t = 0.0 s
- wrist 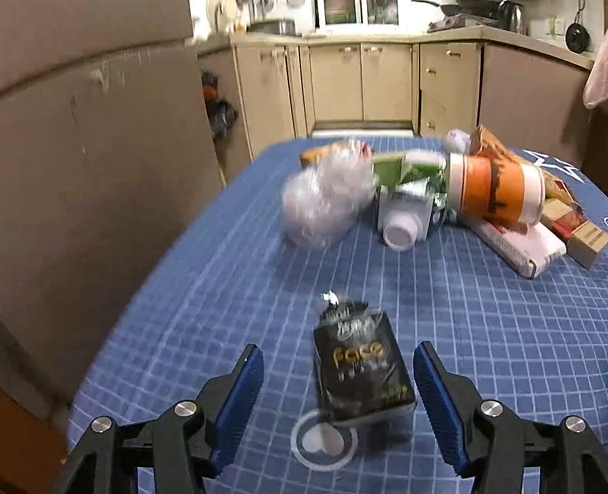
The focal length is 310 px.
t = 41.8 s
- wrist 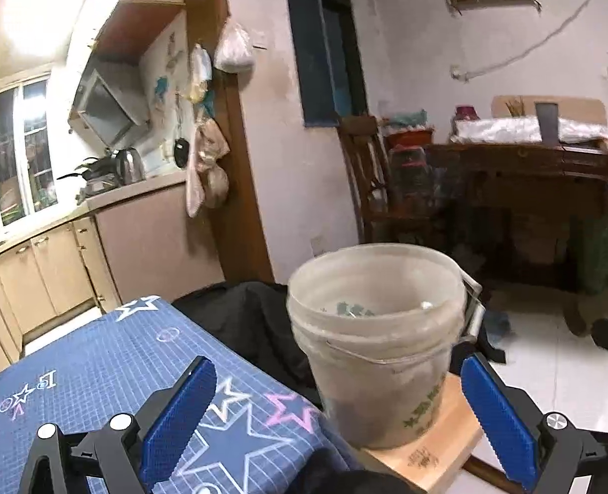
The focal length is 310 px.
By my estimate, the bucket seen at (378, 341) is 30.9 cm from the camera.
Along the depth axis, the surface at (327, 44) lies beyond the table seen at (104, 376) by 120.6 cm.
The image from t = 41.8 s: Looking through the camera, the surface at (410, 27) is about 162.1 cm away.
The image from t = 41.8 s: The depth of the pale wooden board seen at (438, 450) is 36.6 cm.
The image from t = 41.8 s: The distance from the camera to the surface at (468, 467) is 52.7 cm.
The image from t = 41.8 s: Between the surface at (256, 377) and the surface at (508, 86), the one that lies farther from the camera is the surface at (508, 86).
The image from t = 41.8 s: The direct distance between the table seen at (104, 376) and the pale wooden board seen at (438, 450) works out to 52.8 cm.
